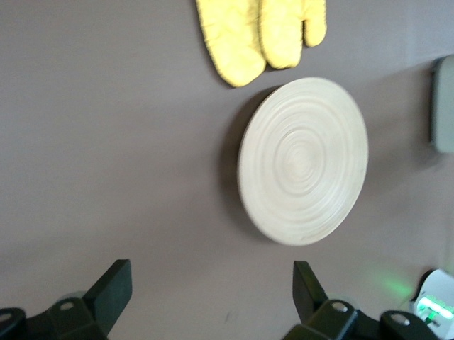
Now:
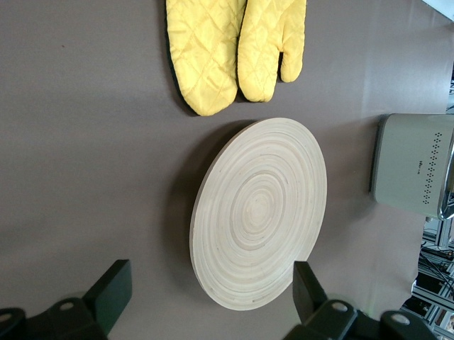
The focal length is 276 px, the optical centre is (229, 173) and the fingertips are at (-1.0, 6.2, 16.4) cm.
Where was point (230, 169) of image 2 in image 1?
[266, 128]
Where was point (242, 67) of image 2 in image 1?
[266, 41]
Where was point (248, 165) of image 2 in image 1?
[283, 123]
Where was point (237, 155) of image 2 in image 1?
[271, 115]
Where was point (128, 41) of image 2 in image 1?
[175, 40]
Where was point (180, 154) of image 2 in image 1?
[224, 122]
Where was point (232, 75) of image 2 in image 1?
[259, 50]
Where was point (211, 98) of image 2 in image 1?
[243, 71]
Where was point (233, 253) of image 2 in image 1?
[280, 199]
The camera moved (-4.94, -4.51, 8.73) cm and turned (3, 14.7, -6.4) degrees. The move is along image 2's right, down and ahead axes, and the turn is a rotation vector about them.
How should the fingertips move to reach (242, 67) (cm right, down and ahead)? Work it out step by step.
In image 1: (266, 41)
Lens distortion: small
With the camera's turn undone = (266, 41) rotated by (-3, -14.7, 6.4) degrees = (208, 60)
Parallax in x = 208 - 242 = -34 px
Pixels from centre = 208 - 229 = -21 px
Depth = (focal length · move right - pixels from centre · move ahead) / parallax = (276 · (-4.94) - (-21) · 8.73) / (-34) = (-1363.44 - (-183.33)) / (-34) = -1180.11 / (-34) = 34.7 cm
Right of the camera = (x - centre x) · depth / focal length = (242 - 229) · 34.7 / 276 = 1.6 cm
Down from the camera = (y - centre y) · depth / focal length = (67 - 173) · 34.7 / 276 = -13.3 cm
Offset = (right, down, depth) - fingertips = (1.6, -13.3, 34.7) - (-1.0, 6.2, 16.4) = (2.6, -19.5, 18.3) cm
Between the fingers? no
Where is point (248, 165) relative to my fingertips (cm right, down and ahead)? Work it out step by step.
In image 1: (283, 123)
Lens distortion: small
With the camera's turn undone = (283, 123) rotated by (-3, -14.7, 6.4) degrees = (216, 141)
Parallax in x = 216 - 248 = -32 px
Pixels from centre = 216 - 229 = -13 px
Depth = (focal length · move right - pixels from centre · move ahead) / parallax = (276 · (-4.94) - (-13) · 8.73) / (-32) = (-1363.44 - (-113.49)) / (-32) = -1249.95 / (-32) = 39.1 cm
Right of the camera = (x - centre x) · depth / focal length = (248 - 229) · 39.1 / 276 = 2.7 cm
Down from the camera = (y - centre y) · depth / focal length = (165 - 173) · 39.1 / 276 = -1.1 cm
Offset = (right, down, depth) - fingertips = (2.7, -1.1, 39.1) - (-1.0, 6.2, 16.4) = (3.7, -7.3, 22.7) cm
Between the fingers? no
